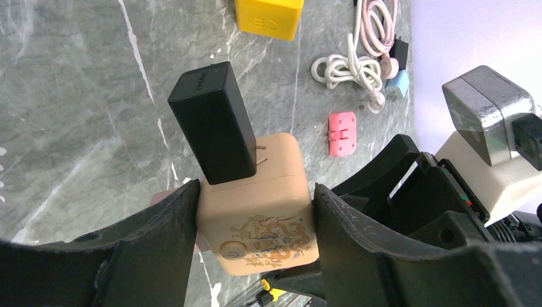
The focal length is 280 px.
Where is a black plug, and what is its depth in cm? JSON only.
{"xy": [206, 99], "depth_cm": 11.1}
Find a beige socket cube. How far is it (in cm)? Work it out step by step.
Position in the image: (254, 220)
Endpoints: (196, 218), (309, 195)
Size in the image = sqrt((309 - 196)**2 + (218 - 195)**2) = 115 px
True size ~ 5.4 cm
Distance = focal length * true size / size in the image = 280 * 5.4 / 115 = 13.1 cm
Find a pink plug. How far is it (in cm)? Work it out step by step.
Position in the image: (343, 137)
Endpoints: (342, 112), (342, 156)
Size in the image = 156 - 112 = 44 px
True size ~ 6.5 cm
Distance = focal length * true size / size in the image = 280 * 6.5 / 44 = 41.4 cm
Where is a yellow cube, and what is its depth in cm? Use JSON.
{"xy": [268, 17], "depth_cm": 25.1}
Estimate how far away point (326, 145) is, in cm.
41.1
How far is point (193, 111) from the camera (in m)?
0.114
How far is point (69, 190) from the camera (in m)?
0.196
